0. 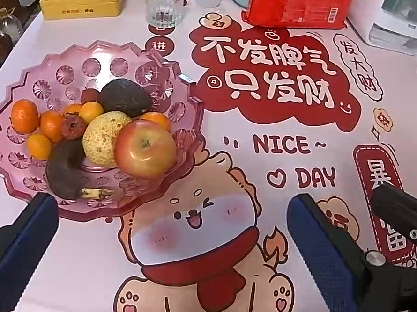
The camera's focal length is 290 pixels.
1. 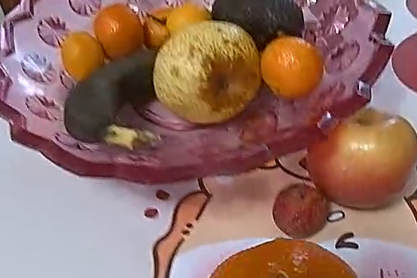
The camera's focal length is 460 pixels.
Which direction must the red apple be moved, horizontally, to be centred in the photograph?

left

